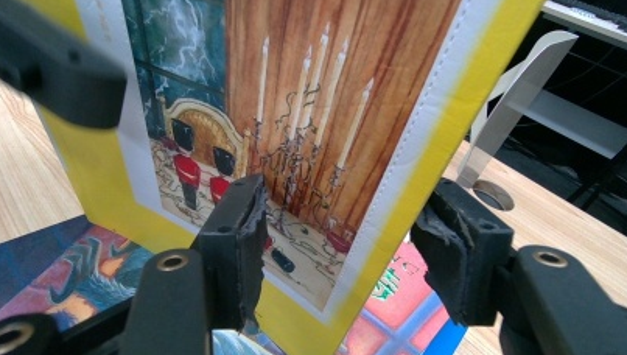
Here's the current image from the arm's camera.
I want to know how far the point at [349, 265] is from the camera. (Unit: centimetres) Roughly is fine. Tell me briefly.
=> 11 cm.
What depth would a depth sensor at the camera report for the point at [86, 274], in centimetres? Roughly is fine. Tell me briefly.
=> Somewhere near 16 cm.
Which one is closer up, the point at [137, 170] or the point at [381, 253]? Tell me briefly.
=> the point at [381, 253]
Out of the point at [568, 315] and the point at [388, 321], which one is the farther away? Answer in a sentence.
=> I think the point at [388, 321].
